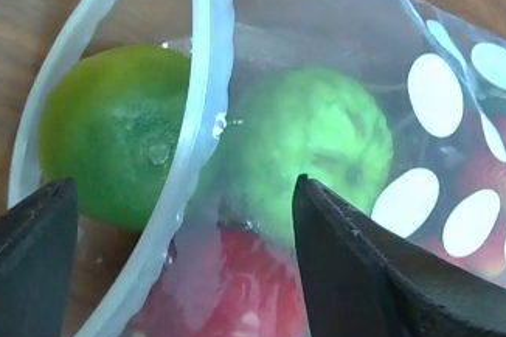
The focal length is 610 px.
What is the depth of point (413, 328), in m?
0.073
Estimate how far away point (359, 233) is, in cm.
10.9
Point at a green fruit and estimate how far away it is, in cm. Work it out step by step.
Location: (109, 125)
Edges: (84, 215), (133, 45)
Span in the image = sqrt((133 - 84)**2 + (215 - 45)**2) = 177 px
Actual span ~ 6.7 cm
Distance from the camera = focal length * actual span / span in the image = 610 * 6.7 / 177 = 23.1 cm
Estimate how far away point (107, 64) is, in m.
0.231
